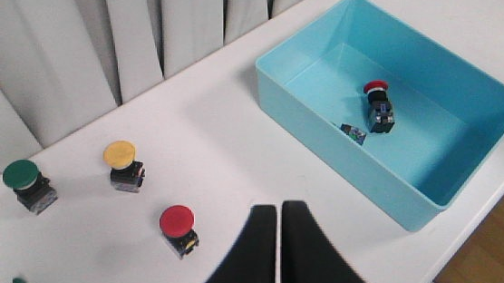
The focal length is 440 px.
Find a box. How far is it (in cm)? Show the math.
Pixel: (454, 112)
Endpoints: (328, 164), (427, 38)
Size in pixels = sqrt((427 - 328)**2 + (164 - 38)**2) = 160 px
Physical size ~ 25.1 cm
Depth = focal length * physical size / size in pixels = 440 * 25.1 / 160 = 69.0 cm
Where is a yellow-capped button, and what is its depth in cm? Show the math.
Pixel: (120, 152)
Endpoints: (119, 141), (119, 169)
Size in pixels = 169 - 141 = 28 px
Physical size ~ 3.6 cm
Depth = focal length * physical size / size in pixels = 440 * 3.6 / 28 = 56.6 cm
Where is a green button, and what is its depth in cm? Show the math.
Pixel: (21, 173)
Endpoints: (20, 160), (20, 188)
Size in pixels = 188 - 160 = 28 px
Physical size ~ 3.5 cm
Depth = focal length * physical size / size in pixels = 440 * 3.5 / 28 = 55.0 cm
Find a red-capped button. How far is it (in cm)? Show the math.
Pixel: (176, 220)
Endpoints: (159, 221), (193, 221)
Size in pixels = 193 - 159 = 34 px
Physical size ~ 3.7 cm
Depth = focal length * physical size / size in pixels = 440 * 3.7 / 34 = 47.9 cm
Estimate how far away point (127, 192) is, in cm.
60.4
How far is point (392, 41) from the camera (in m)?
0.736
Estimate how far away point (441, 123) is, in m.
0.717
